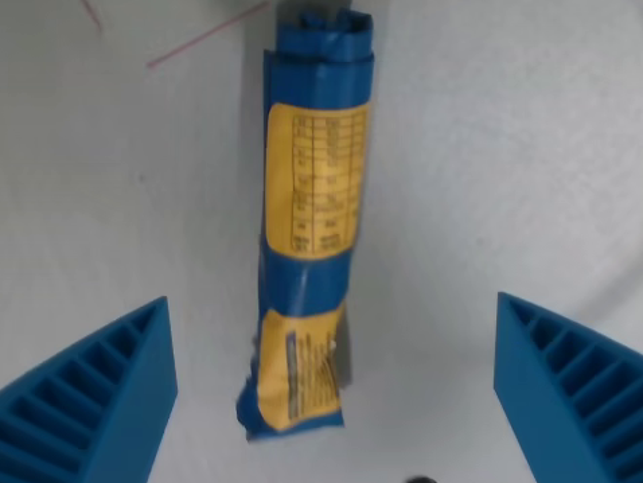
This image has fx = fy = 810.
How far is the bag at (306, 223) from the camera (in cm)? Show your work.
True span ≈ 15.0 cm
Opposite edges: (290, 434), (323, 9)
Span in pixels = √((323 - 290)² + (434 - 9)²) = 426 px
Distance from the camera = focal length · true span / span in pixels = 810 · 15.0 / 426 = 28.5 cm
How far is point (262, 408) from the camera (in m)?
0.300
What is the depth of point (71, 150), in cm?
28.5
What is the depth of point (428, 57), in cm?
27.6
